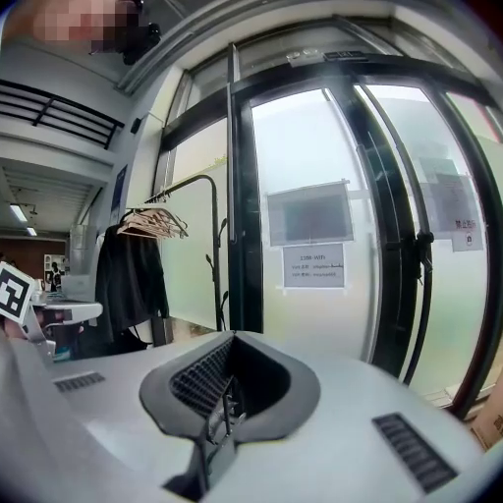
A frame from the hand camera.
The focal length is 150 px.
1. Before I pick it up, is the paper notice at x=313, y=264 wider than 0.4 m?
no
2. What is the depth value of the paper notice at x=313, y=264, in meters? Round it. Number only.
0.68
